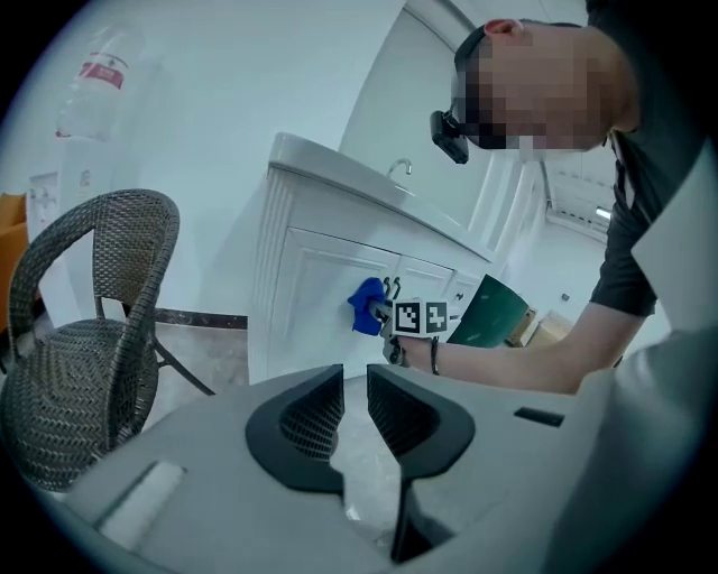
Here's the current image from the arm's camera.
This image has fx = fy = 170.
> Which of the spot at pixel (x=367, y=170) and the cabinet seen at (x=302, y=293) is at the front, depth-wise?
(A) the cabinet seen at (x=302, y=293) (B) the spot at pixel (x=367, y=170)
(B)
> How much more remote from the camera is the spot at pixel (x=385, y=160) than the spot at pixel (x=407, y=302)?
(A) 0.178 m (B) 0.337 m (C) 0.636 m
(C)
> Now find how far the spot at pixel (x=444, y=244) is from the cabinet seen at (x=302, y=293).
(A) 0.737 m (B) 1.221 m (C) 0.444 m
(C)
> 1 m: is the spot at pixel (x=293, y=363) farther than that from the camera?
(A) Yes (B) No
(B)
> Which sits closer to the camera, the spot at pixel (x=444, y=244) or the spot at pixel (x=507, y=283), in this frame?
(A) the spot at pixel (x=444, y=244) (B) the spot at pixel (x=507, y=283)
(A)
